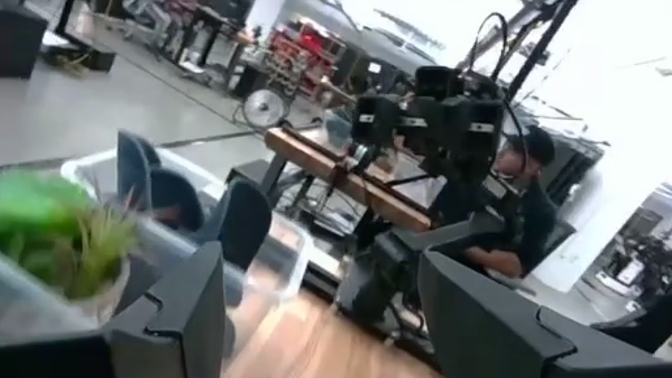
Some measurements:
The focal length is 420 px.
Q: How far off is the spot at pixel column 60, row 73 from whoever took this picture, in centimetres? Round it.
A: about 322 centimetres
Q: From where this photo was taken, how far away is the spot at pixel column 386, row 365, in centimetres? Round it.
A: about 68 centimetres
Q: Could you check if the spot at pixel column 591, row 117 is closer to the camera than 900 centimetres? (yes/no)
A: yes
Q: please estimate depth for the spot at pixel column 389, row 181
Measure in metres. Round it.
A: about 1.73 metres
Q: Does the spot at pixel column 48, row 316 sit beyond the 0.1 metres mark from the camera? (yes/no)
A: yes
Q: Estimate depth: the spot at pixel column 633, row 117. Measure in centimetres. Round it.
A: about 410 centimetres
